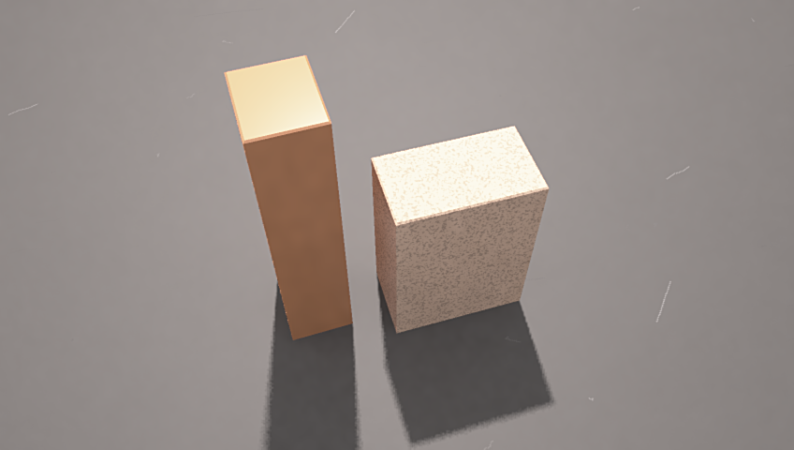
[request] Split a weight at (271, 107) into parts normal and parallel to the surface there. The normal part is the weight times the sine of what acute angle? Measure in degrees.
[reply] 90°
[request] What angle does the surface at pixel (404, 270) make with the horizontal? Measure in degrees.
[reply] 90°
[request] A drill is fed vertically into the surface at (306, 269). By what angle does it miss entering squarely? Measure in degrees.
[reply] 90°
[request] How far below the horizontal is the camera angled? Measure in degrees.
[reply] 53°
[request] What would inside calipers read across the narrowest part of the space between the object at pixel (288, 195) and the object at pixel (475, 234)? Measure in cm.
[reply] 2.0 centimeters
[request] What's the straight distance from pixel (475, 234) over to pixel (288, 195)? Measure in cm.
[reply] 8.7 centimeters
